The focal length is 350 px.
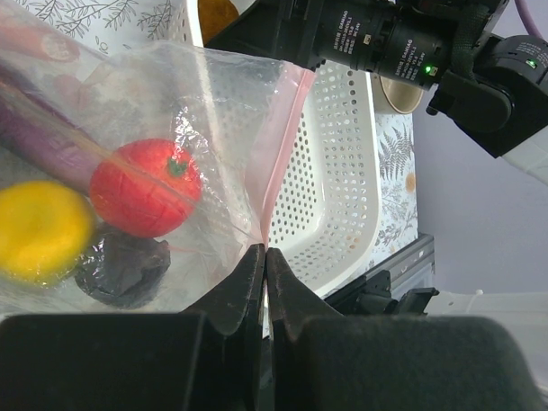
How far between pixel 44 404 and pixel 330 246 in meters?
0.465

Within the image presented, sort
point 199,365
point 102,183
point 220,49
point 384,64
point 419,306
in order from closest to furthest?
1. point 199,365
2. point 102,183
3. point 384,64
4. point 220,49
5. point 419,306

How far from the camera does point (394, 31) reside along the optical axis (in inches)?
9.93

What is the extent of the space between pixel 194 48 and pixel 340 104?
24.0 cm

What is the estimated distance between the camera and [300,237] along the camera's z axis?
49.0 cm

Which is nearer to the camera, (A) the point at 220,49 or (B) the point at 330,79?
(A) the point at 220,49

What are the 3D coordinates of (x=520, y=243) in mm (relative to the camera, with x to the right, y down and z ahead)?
(468, 72, 668)

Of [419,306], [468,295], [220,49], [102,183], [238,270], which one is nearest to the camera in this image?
[238,270]

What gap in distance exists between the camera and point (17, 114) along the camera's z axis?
0.229m

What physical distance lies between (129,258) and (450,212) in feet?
2.272

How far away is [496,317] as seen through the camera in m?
0.393

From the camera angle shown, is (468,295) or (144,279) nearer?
(144,279)

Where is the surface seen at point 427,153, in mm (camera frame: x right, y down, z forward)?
(322, -109, 743)

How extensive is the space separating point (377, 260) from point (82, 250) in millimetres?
529

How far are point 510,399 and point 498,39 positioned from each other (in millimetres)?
315

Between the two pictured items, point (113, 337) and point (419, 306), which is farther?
point (419, 306)

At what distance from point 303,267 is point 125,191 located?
10.57 inches

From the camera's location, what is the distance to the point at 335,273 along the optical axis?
42.3cm

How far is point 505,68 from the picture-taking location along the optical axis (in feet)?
0.783

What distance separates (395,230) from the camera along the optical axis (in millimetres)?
683

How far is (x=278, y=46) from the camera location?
0.921ft

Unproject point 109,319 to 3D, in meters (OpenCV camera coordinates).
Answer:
(-0.016, 0.011, 0.033)

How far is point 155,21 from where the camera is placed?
33.7cm
